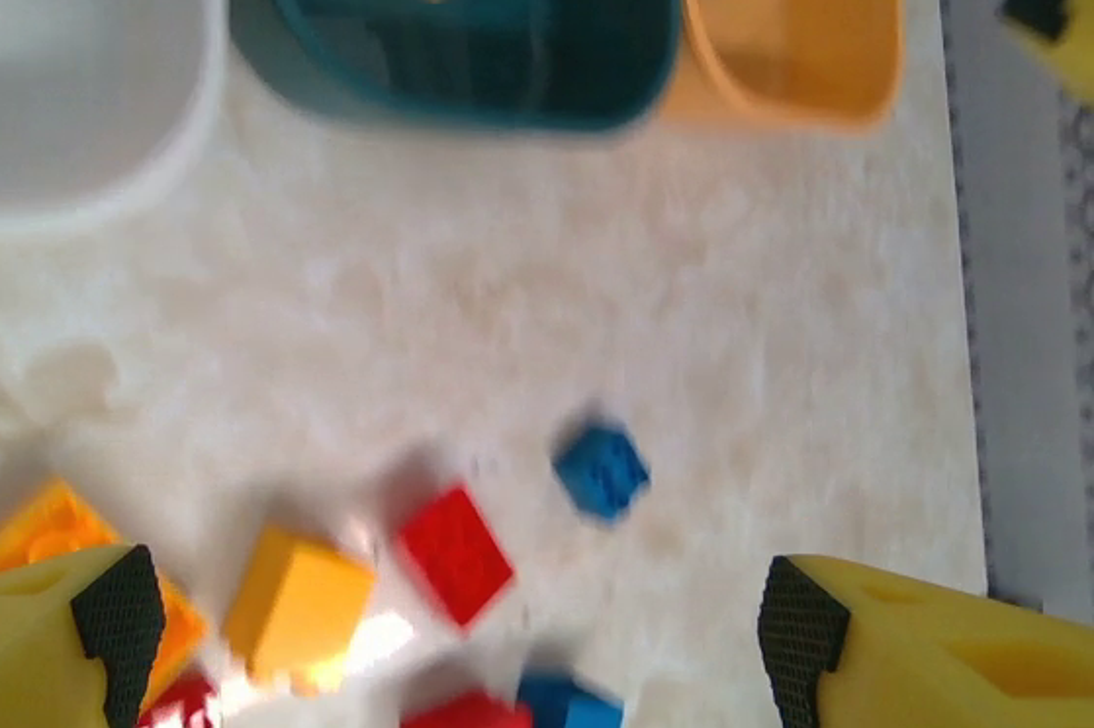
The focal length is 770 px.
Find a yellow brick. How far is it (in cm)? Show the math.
Position in the image: (300, 603)
Endpoints: (269, 680), (324, 546)
Apparent size = √((324 - 269)² + (680 - 546)²) = 145 px
Actual size ≈ 4.3 cm
Depth = focal length × actual size / apparent size = 770 × 4.3 / 145 = 22.8 cm
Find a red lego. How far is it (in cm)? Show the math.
Position in the image: (449, 545)
Endpoints: (422, 582), (491, 534)
Apparent size = √((491 - 422)² + (582 - 534)²) = 84 px
Actual size ≈ 3.2 cm
Depth = focal length × actual size / apparent size = 770 × 3.2 / 84 = 29.3 cm
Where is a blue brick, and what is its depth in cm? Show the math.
Position in the image: (599, 468)
Endpoints: (573, 442), (631, 500)
Apparent size = √((631 - 573)² + (500 - 442)²) = 82 px
Actual size ≈ 3.5 cm
Depth = focal length × actual size / apparent size = 770 × 3.5 / 82 = 32.9 cm
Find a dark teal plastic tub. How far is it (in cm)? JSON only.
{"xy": [560, 38], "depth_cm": 32.5}
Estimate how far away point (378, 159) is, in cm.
29.2
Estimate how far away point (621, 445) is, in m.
0.332
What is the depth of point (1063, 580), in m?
0.599
